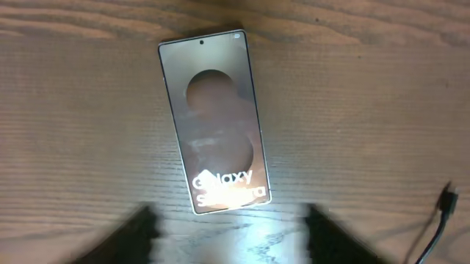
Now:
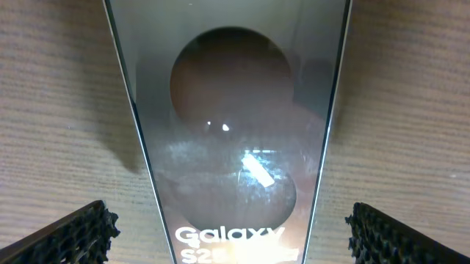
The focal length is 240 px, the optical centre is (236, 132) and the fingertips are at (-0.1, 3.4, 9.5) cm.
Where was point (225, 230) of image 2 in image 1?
[219, 176]
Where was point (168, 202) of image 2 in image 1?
[189, 161]
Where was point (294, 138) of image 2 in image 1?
[243, 114]
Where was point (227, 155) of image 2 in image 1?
[214, 127]
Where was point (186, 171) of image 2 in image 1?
[195, 138]
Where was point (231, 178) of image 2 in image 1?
[218, 140]
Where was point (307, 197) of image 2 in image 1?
[258, 147]
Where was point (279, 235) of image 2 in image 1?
[250, 176]
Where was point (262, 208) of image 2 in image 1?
[237, 159]
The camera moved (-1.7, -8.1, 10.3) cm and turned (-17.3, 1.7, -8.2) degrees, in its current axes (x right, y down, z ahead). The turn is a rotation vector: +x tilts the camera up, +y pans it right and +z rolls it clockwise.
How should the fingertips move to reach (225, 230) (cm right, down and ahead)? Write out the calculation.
In image 1: (219, 176)
Lens distortion: small
Corrected for the turn = (219, 176) rotated by (17.3, -1.7, 8.2) degrees = (211, 100)
Shift in y = 100 − 230 = -130 px
Pixels from centre = 100 − 132 = -32 px
Depth = (focal length × move down − pixels from centre × move ahead) / shift = (240 × (-8.1) − (-32) × 10.3) / (-130) = (-1944 − (-329.6)) / (-130) = -1614.4 / (-130) = 12.4 cm
Right of the camera = (x − centre x) × depth / focal length = (225 − 236) × 12.4 / 240 = -0.6 cm
Down from the camera = (y − centre y) × depth / focal length = (230 − 132) × 12.4 / 240 = 5.1 cm
From the fingertips = (right, down, depth) − fingertips = (-0.6, 5.1, 12.4) − (-0.1, 3.4, 9.5) = (-0.5, 1.7, 2.9) cm
Between the fingers? no
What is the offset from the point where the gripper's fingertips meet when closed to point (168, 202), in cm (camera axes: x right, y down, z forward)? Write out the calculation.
In image 1: (189, 161)
Lens distortion: small
Corrected for the turn = (189, 161) rotated by (17.3, -1.7, 8.2) degrees = (182, 80)
Shift in y = 80 − 202 = -122 px
Pixels from centre = 80 − 132 = -52 px
Depth = (focal length × move down − pixels from centre × move ahead) / shift = (240 × (-8.1) − (-52) × 10.3) / (-122) = (-1944 − (-535.6)) / (-122) = -1408.4 / (-122) = 11.5 cm
Right of the camera = (x − centre x) × depth / focal length = (168 − 236) × 11.5 / 240 = -3.3 cm
Down from the camera = (y − centre y) × depth / focal length = (202 − 132) × 11.5 / 240 = 3.4 cm
From the fingertips = (right, down, depth) − fingertips = (-3.3, 3.4, 11.5) − (-0.1, 3.4, 9.5) = (-3.2, 0.0, 2.0) cm
Between the fingers? no
